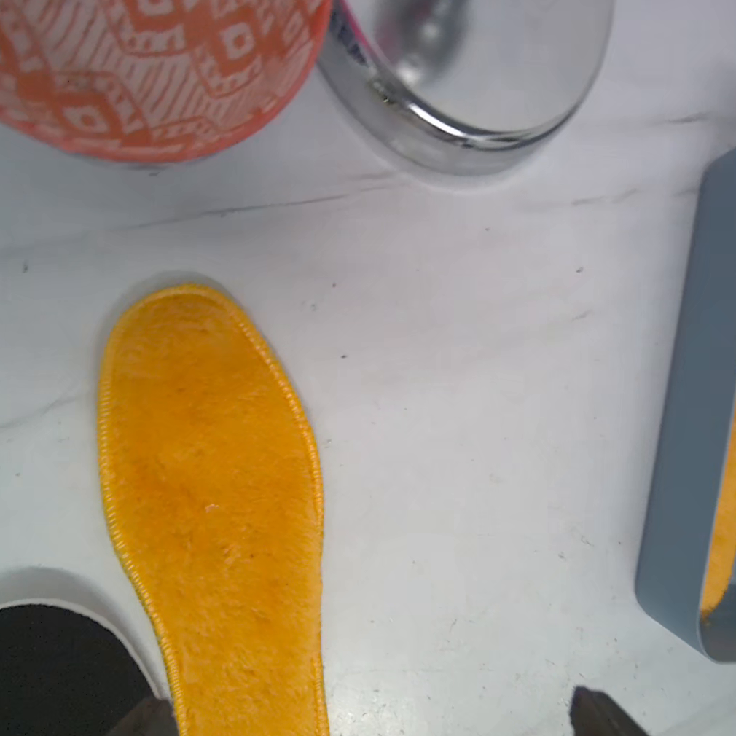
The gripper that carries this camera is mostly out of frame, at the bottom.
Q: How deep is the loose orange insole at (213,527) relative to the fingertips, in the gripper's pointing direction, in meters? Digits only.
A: 0.091
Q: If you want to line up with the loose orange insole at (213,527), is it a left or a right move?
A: left
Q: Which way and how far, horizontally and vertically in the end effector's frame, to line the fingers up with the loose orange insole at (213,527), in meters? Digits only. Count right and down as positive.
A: (-0.055, 0.027)
